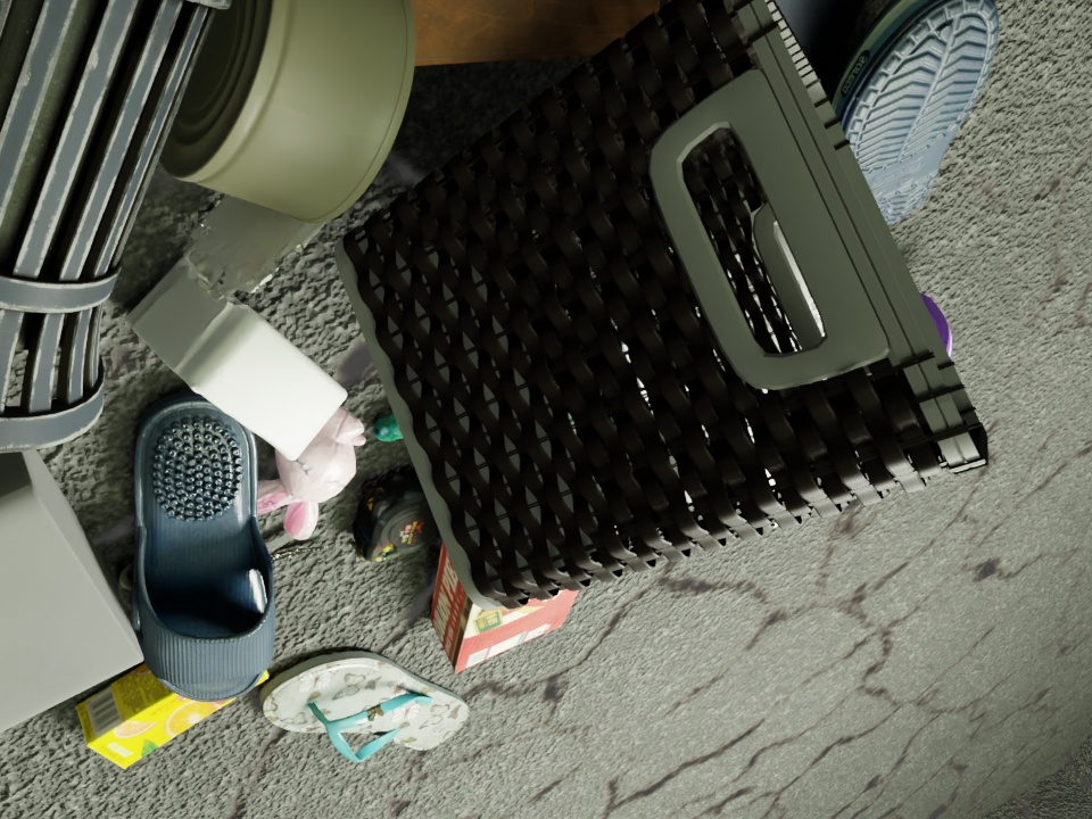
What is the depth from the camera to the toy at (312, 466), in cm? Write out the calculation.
Edges: (344, 407), (267, 513)
True span across the line of sight ≈ 9.3 cm
Span in the image = √((344 − 267)² + (513 − 407)²) = 131 px
Focal length ≈ 1040 px
Depth = focal length × true span / span in the image = 1040 × 9.3 / 131 = 73.8 cm
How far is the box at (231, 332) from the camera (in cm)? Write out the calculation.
Edges: (172, 266), (344, 403)
True span across the line of sight ≈ 12.6 cm
Span in the image = √((344 − 172)² + (403 − 266)²) = 220 px
Depth = focal length × true span / span in the image = 1040 × 12.6 / 220 = 59.6 cm
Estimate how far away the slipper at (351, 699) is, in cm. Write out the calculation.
Edges: (285, 670), (440, 744)
True span across the line of sight ≈ 16.2 cm
Span in the image = √((440 − 285)² + (744 − 670)²) = 172 px
Depth = focal length × true span / span in the image = 1040 × 16.2 / 172 = 98.0 cm
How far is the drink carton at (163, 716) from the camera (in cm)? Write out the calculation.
Edges: (122, 768), (233, 699)
True span across the line of sight ≈ 10.2 cm
Span in the image = √((233 − 122)² + (768 − 699)²) = 131 px
Depth = focal length × true span / span in the image = 1040 × 10.2 / 131 = 81.0 cm
